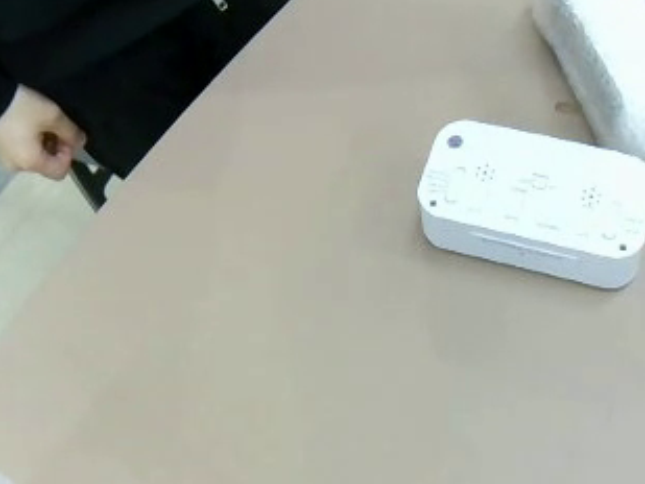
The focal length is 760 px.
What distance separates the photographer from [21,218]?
1683 mm

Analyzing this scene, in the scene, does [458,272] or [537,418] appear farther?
[458,272]

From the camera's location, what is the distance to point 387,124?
1.722 feet

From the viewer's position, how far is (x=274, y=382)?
1.508 feet

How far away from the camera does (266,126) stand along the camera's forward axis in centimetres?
54.8

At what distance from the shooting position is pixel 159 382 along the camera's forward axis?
0.478m

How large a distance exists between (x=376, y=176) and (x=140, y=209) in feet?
0.565

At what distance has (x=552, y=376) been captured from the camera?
0.422 meters

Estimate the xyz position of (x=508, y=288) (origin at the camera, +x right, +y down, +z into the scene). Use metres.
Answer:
(0.114, 0.028, 0.452)

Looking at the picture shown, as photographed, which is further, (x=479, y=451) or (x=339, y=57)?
(x=339, y=57)

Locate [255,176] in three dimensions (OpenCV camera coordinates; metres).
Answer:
(-0.047, -0.047, 0.530)

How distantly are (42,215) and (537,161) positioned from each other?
1457 millimetres

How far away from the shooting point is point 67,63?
2.078ft

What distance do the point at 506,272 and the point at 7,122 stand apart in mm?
471

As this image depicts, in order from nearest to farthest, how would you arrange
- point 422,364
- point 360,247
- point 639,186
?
point 639,186 < point 422,364 < point 360,247

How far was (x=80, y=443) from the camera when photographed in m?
0.472

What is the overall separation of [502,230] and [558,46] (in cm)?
16.5
